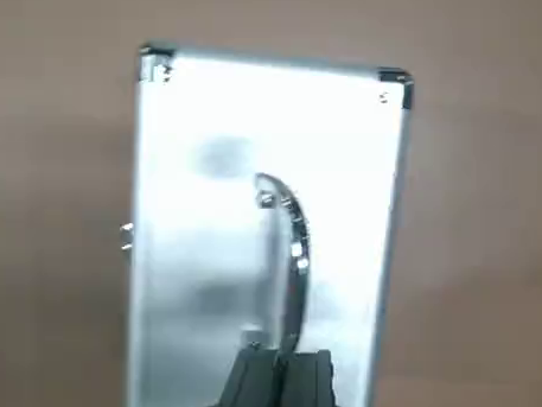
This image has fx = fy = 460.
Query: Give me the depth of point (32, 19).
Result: ~41.9 centimeters
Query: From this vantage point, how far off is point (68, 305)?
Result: ~44.1 centimeters
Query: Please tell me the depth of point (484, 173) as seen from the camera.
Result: ~41.3 centimeters
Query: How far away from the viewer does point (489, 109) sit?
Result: ~40.8 centimeters
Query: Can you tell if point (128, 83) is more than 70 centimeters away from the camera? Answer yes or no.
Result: no
